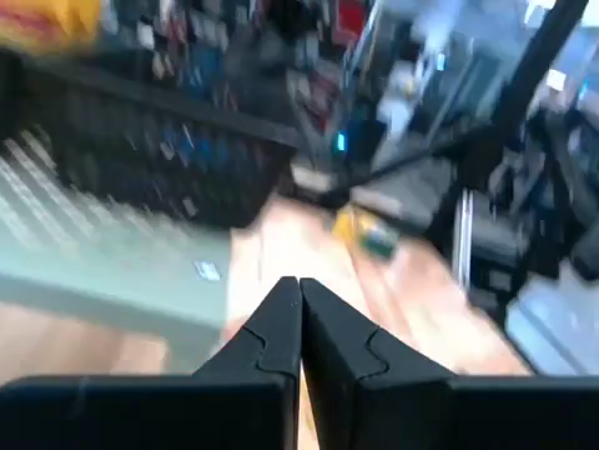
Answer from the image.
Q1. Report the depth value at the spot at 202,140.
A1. 14.9 centimeters

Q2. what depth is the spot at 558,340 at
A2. 55.7 centimeters

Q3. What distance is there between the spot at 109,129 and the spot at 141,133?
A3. 1.2 centimeters

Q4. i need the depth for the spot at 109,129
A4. 14.4 centimeters

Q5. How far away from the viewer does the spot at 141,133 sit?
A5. 14.5 centimeters

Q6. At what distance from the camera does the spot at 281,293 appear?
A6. 9.3 centimeters

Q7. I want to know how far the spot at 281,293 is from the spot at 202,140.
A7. 8.0 centimeters

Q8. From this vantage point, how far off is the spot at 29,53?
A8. 13.1 centimeters

